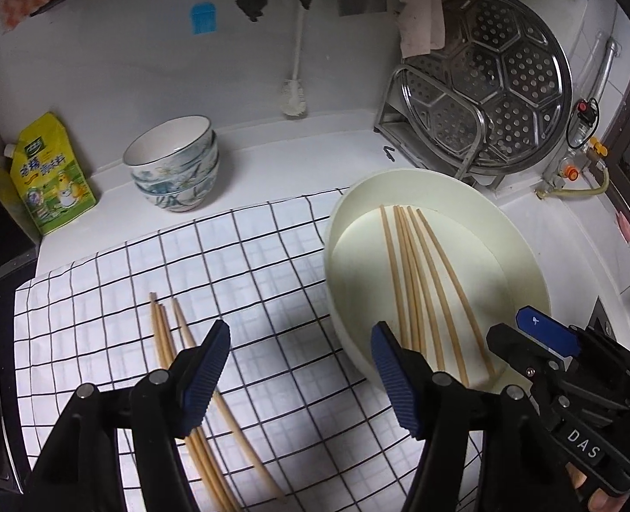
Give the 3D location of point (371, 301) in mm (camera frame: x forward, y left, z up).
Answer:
(266, -57, -45)

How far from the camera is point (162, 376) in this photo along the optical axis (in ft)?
0.23

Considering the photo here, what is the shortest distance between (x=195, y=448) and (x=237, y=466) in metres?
0.04

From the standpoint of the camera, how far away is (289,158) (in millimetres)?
415

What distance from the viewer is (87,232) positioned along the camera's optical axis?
28.8 cm

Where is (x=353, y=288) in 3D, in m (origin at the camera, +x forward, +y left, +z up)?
(0.272, -0.040, -0.033)

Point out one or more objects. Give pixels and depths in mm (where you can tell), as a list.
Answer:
- tabletop [565, 234]
- checked cloth [257, 269]: 296 mm

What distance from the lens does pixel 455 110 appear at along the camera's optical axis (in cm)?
33.1

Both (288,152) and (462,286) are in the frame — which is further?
(288,152)

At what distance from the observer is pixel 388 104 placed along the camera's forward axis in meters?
0.45

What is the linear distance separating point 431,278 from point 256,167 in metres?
0.29

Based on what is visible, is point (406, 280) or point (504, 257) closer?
point (406, 280)

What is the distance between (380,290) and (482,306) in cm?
13.9

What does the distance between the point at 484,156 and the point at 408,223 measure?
172mm

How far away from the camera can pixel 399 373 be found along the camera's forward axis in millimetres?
82

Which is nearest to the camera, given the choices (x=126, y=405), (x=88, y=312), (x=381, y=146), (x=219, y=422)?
(x=126, y=405)

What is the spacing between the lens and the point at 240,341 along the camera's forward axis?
9.81 inches

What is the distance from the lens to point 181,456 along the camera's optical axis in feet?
0.57
